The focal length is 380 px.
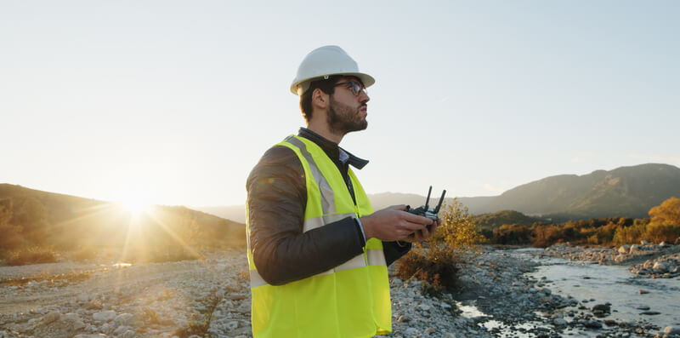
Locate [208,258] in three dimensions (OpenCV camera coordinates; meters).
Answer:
(-8.05, 5.47, 23.52)

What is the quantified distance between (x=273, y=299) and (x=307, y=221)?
0.34 metres

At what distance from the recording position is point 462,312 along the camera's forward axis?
35.3 feet

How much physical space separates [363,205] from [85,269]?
20077 mm

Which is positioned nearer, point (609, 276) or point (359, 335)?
point (359, 335)

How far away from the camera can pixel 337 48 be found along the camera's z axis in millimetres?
2104

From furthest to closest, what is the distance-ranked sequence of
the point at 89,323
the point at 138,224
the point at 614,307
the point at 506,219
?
the point at 506,219 > the point at 138,224 > the point at 614,307 > the point at 89,323

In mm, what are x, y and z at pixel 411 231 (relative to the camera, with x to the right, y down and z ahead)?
(282, 244, 1506)

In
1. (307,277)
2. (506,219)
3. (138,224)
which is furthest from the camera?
(506,219)

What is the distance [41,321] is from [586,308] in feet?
42.5

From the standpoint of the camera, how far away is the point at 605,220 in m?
40.9

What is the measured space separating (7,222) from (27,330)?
24.0m

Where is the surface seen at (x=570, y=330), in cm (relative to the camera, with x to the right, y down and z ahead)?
(538, 376, 894)

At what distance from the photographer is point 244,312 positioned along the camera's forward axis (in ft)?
29.2

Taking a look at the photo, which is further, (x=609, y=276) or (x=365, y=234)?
(x=609, y=276)

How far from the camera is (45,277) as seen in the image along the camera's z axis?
14.1 metres

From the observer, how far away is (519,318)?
10.2 metres

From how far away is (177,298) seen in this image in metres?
9.26

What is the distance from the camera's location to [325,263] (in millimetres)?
1398

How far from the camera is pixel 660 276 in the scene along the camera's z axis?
15375mm

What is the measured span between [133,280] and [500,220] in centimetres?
5519

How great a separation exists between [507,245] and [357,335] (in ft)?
127

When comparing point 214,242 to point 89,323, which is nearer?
point 89,323
